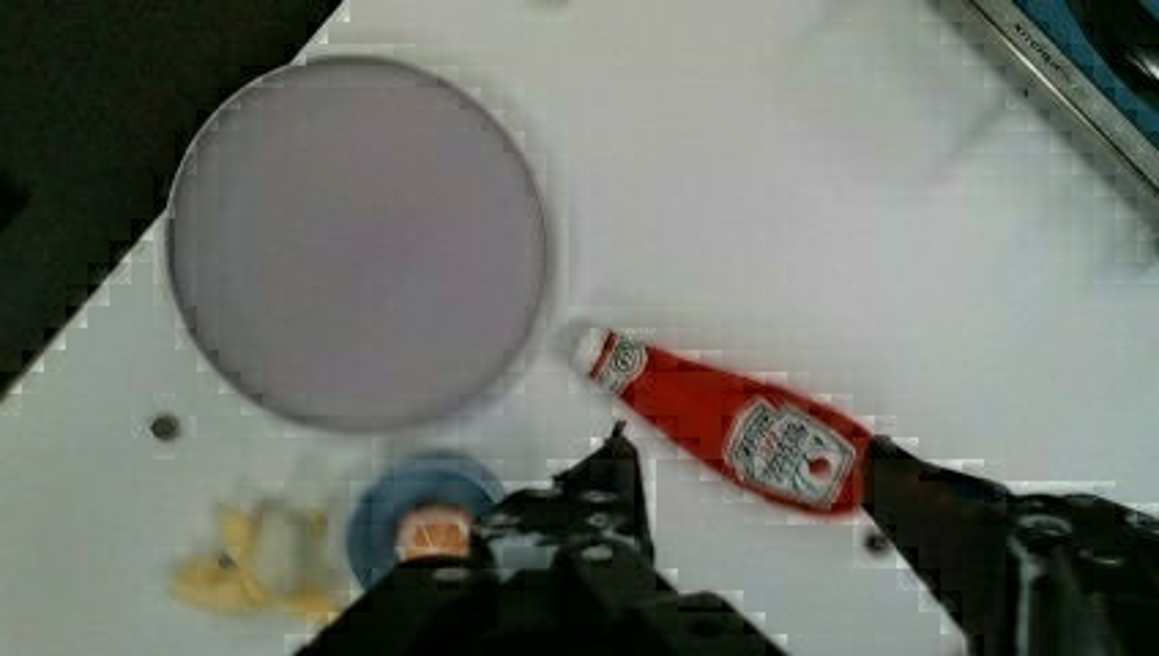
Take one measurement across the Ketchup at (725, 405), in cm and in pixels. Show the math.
True size ≈ 5.8 cm
Edge pixels: (703, 461), (738, 375)
Apparent size = √((738 − 703)² + (461 − 375)²) = 93 px
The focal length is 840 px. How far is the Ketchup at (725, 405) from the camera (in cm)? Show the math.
Depth = focal length × true size / apparent size = 840 × 5.8 / 93 = 52.4 cm
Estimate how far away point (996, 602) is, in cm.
12.9
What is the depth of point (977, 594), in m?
0.136
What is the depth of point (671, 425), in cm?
52.8
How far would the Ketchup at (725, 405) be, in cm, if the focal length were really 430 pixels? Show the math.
Depth = focal length × true size / apparent size = 430 × 5.8 / 93 = 26.8 cm
